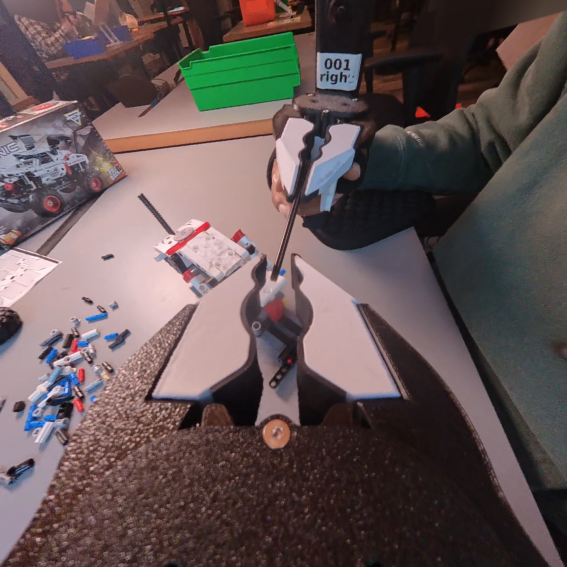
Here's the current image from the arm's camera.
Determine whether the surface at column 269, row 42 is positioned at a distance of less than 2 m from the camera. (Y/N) Y
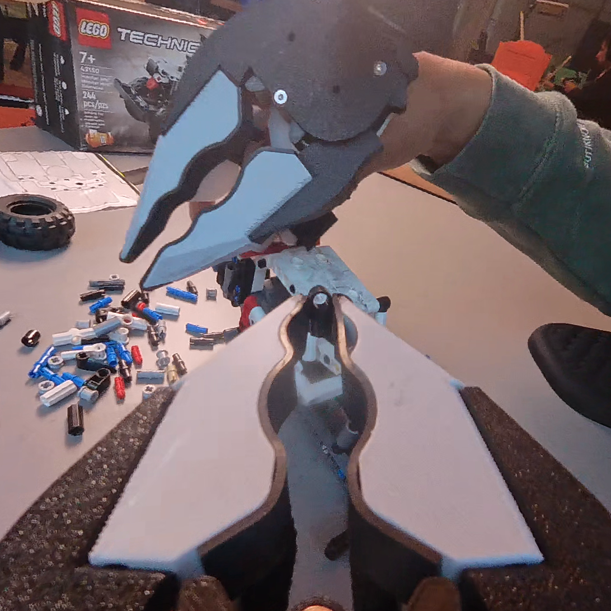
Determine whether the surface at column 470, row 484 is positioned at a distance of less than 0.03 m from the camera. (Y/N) N
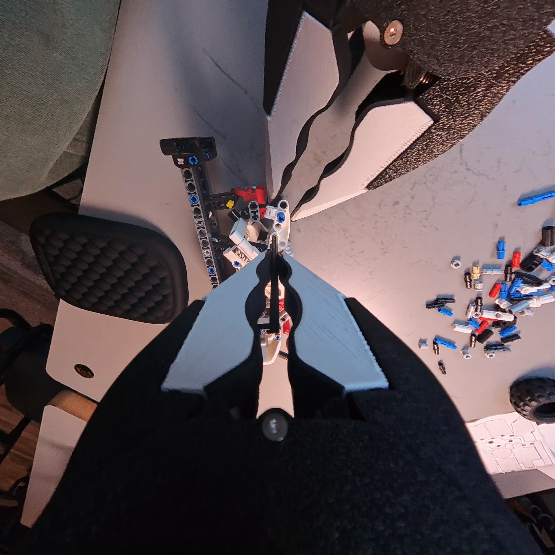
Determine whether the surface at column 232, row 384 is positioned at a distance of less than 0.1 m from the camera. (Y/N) Y
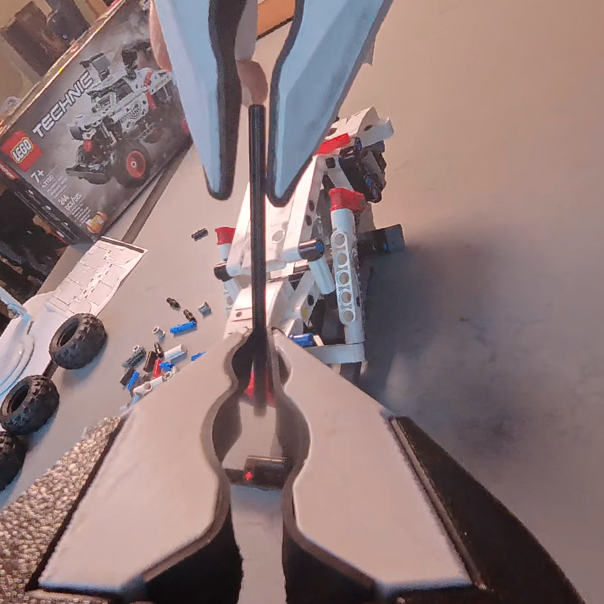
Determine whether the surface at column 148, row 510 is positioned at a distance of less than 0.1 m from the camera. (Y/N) Y
